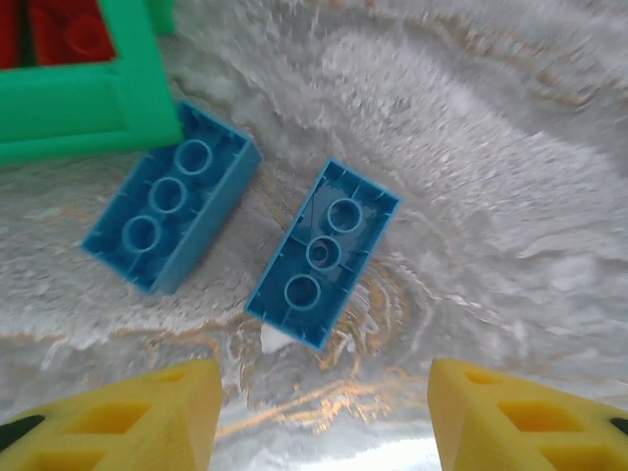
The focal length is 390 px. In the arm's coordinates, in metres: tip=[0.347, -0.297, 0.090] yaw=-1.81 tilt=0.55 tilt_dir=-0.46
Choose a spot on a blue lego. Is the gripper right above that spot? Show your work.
Blue lego: at (301, 293)
Where the gripper would land: (307, 346)
Offset right in the picture: about -0.002 m
Offset up in the picture: about 0.018 m
Picture right, in the arm's axes = (cos(yaw), sin(yaw)) = (cos(-1.81), sin(-1.81)) = (-0.237, -0.972)
Picture up, in the arm's axes = (-sin(yaw), cos(yaw)) = (0.972, -0.237)
Move = offset right * picture right + offset up * picture up = -0.002 * (-0.237, -0.972) + 0.018 * (0.972, -0.237) = (0.018, -0.002) m
Target = tip + move = (0.347, -0.297) + (0.018, -0.002) = (0.365, -0.299) m
Length of the move = sqrt(0.018^2 + (-0.002)^2) = 0.018 m
Lined up (within 0.02 m)? 0.018 < 0.02, so yes
